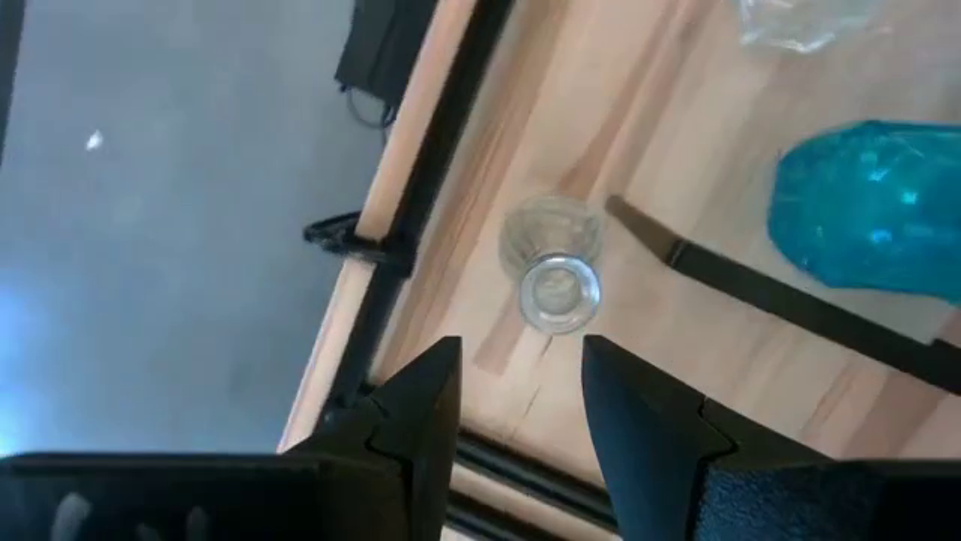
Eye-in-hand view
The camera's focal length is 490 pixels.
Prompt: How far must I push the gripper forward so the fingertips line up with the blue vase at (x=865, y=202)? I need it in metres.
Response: 0.083

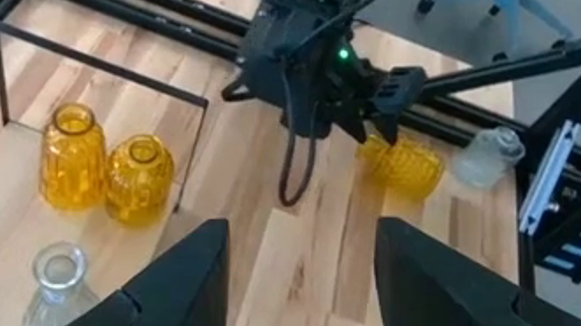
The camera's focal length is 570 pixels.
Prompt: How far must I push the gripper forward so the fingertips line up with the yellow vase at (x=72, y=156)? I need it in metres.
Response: 0.369

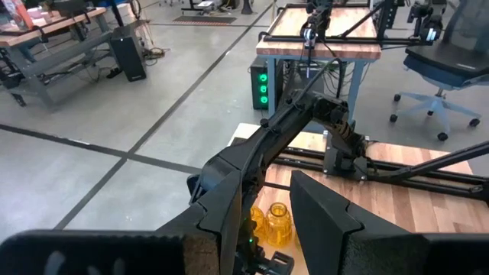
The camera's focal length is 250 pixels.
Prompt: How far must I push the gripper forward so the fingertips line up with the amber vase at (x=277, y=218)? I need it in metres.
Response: 0.329

